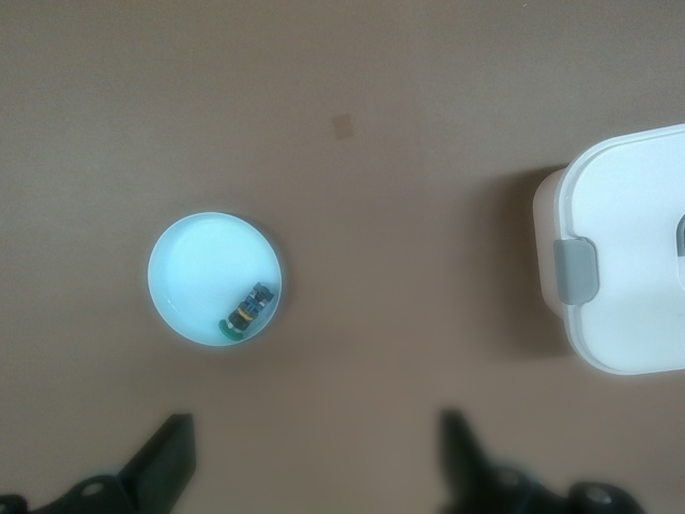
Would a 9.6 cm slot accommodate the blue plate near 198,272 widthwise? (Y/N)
N

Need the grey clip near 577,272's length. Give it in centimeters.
6.5 cm

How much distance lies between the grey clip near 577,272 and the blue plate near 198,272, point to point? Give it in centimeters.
46.6 cm

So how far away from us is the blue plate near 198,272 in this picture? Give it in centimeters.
57.8 cm

